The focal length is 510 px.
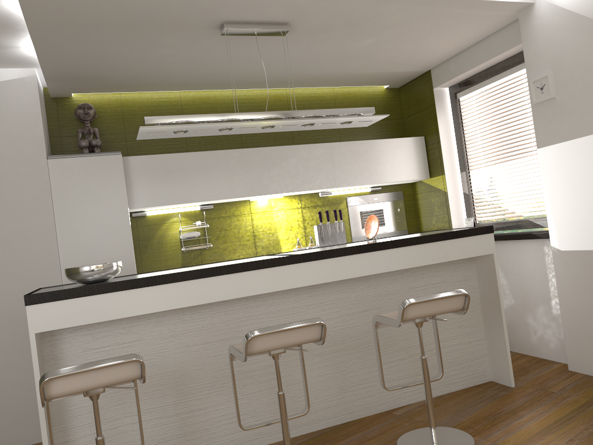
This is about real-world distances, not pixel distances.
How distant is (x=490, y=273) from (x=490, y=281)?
0.19 feet

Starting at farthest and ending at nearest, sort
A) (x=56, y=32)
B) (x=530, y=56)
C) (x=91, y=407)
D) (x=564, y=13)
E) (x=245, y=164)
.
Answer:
(x=245, y=164)
(x=530, y=56)
(x=564, y=13)
(x=56, y=32)
(x=91, y=407)

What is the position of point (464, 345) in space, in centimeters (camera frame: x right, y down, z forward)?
(121, 89, 370)

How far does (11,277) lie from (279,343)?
241cm

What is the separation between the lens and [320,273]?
10.2 feet

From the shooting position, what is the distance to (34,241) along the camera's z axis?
12.5 ft

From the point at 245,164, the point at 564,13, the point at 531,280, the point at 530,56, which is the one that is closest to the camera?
the point at 564,13

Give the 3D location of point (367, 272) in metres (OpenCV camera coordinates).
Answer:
(0.45, 0.31, 3.23)

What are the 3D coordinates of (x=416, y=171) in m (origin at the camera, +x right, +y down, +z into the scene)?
(1.21, -0.51, 5.16)

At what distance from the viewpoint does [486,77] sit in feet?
15.0

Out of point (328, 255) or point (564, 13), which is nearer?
point (328, 255)

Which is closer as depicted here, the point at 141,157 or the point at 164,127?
the point at 164,127

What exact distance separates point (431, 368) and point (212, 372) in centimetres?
154

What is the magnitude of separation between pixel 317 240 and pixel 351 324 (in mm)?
1650

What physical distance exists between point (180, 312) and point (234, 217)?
189 cm

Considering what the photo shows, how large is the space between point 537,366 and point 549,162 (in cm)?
156

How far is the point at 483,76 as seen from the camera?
181 inches

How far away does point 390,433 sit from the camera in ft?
10.1

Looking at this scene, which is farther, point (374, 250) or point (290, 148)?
point (290, 148)

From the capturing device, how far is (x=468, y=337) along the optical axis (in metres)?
3.71

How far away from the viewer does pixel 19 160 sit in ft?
12.5

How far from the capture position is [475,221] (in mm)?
4949

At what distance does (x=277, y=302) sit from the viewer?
3.23 meters
